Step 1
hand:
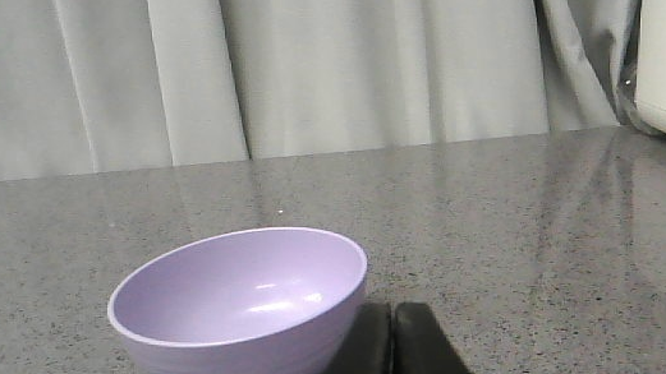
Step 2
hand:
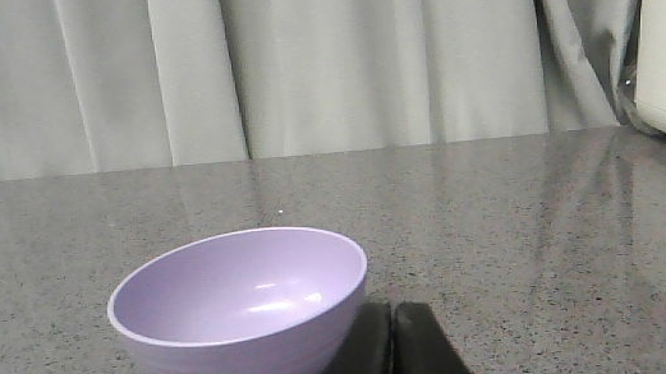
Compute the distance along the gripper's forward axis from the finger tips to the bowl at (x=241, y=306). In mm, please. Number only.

236

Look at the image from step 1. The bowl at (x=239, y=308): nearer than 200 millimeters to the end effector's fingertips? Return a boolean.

False

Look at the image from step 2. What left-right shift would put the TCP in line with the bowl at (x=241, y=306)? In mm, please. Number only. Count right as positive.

-89

